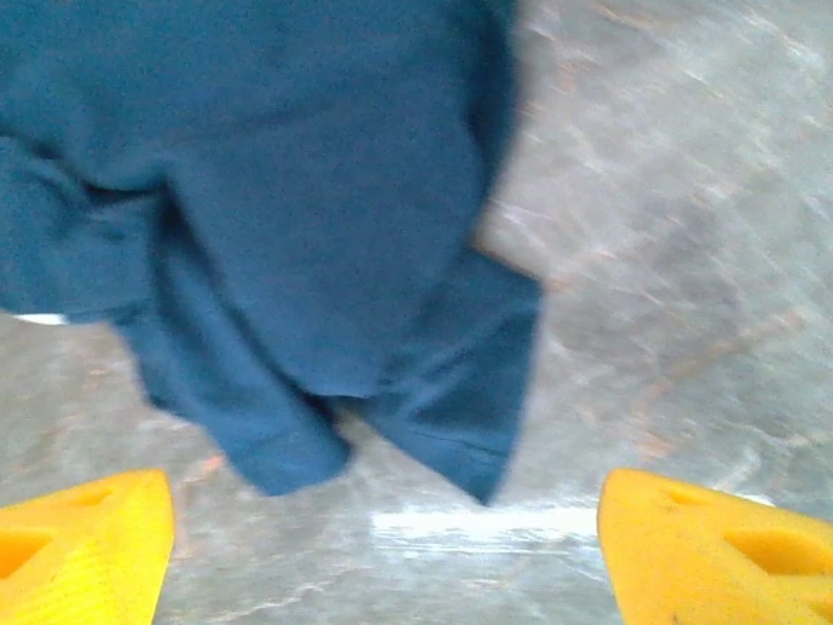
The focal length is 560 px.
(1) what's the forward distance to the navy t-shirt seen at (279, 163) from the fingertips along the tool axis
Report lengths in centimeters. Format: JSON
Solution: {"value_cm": 16.0}
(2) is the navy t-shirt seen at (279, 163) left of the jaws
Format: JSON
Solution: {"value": true}
